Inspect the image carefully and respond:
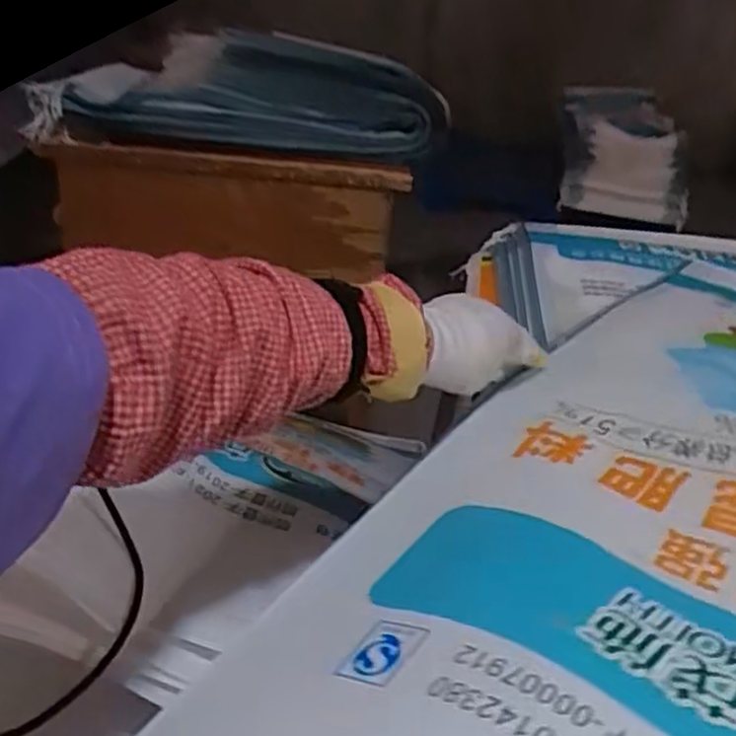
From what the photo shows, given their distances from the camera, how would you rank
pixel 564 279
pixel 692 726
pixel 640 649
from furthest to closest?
pixel 564 279, pixel 640 649, pixel 692 726

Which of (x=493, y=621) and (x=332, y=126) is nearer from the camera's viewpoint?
(x=493, y=621)

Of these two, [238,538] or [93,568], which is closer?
[93,568]

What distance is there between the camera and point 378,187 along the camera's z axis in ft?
3.87

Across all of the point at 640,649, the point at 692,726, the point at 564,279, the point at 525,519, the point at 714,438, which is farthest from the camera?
the point at 564,279

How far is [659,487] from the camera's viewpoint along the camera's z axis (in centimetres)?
48.8

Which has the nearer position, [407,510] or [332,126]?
[407,510]

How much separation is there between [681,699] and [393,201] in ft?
3.14

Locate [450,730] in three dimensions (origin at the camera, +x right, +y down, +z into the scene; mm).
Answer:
(32, 143, 302)

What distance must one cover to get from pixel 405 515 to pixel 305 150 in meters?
0.89

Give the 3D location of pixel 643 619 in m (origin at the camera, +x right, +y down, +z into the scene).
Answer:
(0.133, 0.121, 0.370)

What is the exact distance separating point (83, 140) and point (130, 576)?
0.92 meters

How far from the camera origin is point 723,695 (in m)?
0.33

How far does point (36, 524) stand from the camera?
28.3 centimetres

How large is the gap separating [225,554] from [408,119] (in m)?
0.83

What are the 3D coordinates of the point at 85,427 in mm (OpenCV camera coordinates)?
(-105, 22, 284)

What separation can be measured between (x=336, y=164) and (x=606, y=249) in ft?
1.42

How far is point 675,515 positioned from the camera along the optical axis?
461 mm

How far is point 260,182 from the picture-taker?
1.21 meters

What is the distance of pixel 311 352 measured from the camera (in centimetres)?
40.9

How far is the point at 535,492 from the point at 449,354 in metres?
0.11

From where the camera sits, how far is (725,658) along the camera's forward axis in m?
0.35

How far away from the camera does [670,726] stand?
1.028 ft
